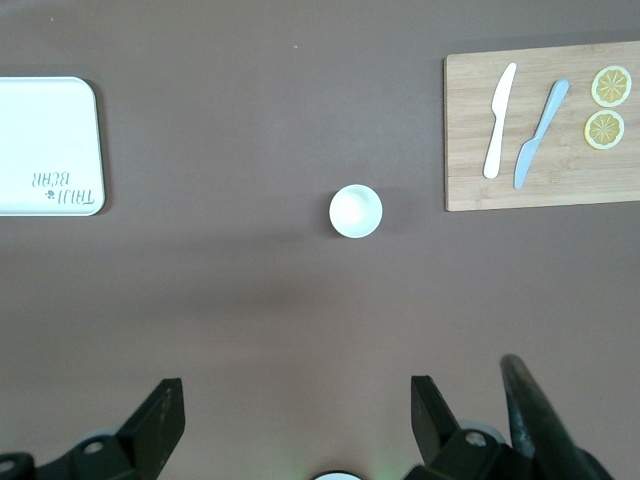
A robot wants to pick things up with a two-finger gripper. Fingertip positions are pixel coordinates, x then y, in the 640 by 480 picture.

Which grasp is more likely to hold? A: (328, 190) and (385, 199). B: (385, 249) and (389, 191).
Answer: A

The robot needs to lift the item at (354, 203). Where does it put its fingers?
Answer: [[325, 211], [381, 200]]

